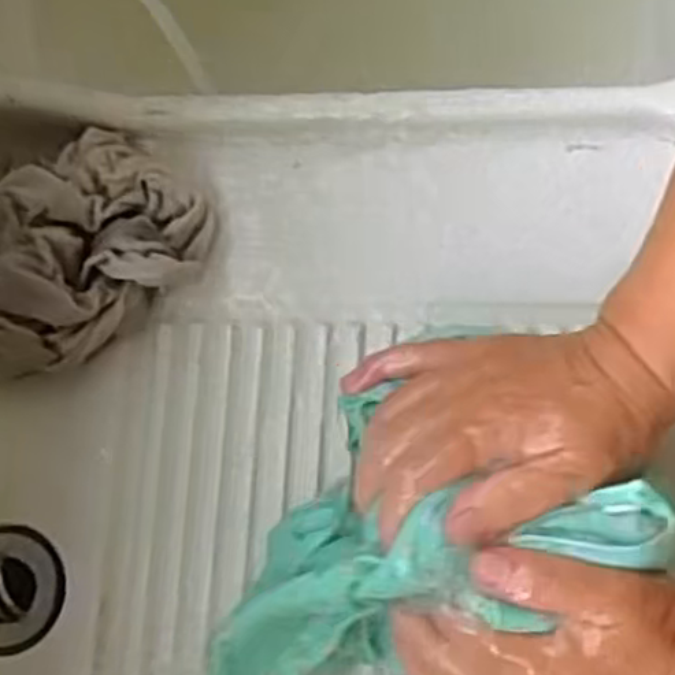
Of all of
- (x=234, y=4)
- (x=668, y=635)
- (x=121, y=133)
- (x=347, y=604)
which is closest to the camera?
(x=668, y=635)

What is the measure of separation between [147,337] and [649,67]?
45.7cm

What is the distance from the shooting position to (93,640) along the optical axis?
49.8 centimetres

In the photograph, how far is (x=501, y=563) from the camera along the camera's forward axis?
0.360m

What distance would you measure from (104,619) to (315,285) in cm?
20.7

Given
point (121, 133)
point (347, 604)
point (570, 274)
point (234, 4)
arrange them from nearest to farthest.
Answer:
point (347, 604), point (570, 274), point (121, 133), point (234, 4)

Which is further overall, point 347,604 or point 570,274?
point 570,274

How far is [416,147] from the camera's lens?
52.3cm

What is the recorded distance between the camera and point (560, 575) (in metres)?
0.356

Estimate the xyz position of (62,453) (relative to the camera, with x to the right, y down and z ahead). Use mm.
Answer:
(-149, 64, 526)

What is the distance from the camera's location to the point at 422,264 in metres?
0.507

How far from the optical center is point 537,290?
49.1cm

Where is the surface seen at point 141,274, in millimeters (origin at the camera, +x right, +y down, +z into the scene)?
(-99, -32, 493)

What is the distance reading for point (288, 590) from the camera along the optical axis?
410mm

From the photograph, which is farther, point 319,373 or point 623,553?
point 319,373

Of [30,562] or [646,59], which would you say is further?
[646,59]

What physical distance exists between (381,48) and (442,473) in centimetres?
47.4

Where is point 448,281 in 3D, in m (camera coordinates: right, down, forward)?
(0.059, -0.029, 0.499)

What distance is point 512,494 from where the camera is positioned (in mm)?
367

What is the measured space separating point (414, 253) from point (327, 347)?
68mm

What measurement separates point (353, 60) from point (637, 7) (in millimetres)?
223

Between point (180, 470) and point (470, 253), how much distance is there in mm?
192

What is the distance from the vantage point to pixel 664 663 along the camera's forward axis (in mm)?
349
